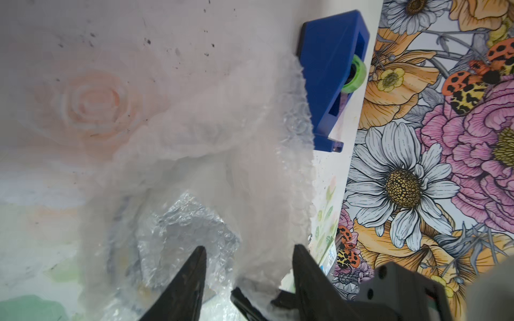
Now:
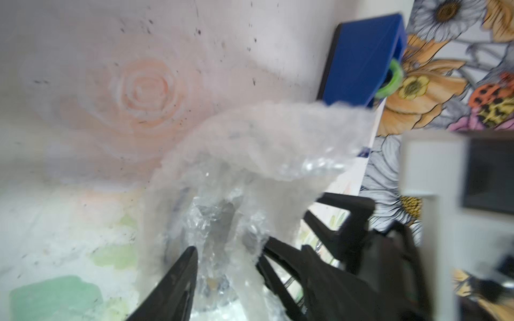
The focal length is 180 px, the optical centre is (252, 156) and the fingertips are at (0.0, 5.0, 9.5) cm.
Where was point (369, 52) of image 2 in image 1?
[332, 49]
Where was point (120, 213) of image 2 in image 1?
[78, 227]
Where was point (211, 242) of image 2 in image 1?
[179, 248]
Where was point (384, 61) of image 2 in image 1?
[346, 58]
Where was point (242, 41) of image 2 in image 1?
[198, 48]
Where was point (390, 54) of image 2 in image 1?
[351, 51]
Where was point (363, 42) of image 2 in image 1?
[326, 40]
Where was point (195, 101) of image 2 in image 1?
[151, 110]
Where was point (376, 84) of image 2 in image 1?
[340, 81]
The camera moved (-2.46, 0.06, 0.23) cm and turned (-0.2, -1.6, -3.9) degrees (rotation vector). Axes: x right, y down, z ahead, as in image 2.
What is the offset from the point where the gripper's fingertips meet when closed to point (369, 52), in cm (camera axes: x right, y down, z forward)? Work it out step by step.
In image 1: (332, 49)
Lens distortion: small
Without the rotation = (332, 49) rotated by (0.2, 1.6, 3.9) degrees = (346, 53)
Disparity in x = 346 - 369 = -23 px
Pixels from centre = 346 - 252 = 94 px
Depth = (focal length * move right - pixels from centre * move ahead) / disparity = (180 * (-2.46) - 94 * 0.23) / (-23) = (-442.8 - 21.62) / (-23) = -464.42 / (-23) = 20.2 cm
Right of the camera ≈ 13.2 cm
Down from the camera ≈ -10.9 cm
From the fingertips = (right, down, depth) - fingertips = (13.2, -10.9, 20.2) - (0.0, 5.0, 9.5) = (13.2, -15.9, 10.7) cm
Between the fingers? no
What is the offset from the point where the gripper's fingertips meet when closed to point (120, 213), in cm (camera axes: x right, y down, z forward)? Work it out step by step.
In image 1: (78, 227)
Lens distortion: small
Without the rotation = (78, 227) rotated by (0.2, 1.6, 3.9) degrees = (83, 213)
Disparity in x = 83 - 120 = -37 px
Pixels from centre = 83 - 252 = -169 px
Depth = (focal length * move right - pixels from centre * move ahead) / disparity = (180 * (-2.46) - (-169) * 0.23) / (-37) = (-442.8 - (-38.87)) / (-37) = -403.93 / (-37) = 10.9 cm
Right of the camera ≈ -8.0 cm
Down from the camera ≈ 3.2 cm
From the fingertips = (right, down, depth) - fingertips = (-8.0, 3.2, 10.9) - (0.0, 5.0, 9.5) = (-8.0, -1.8, 1.4) cm
Between the fingers? no
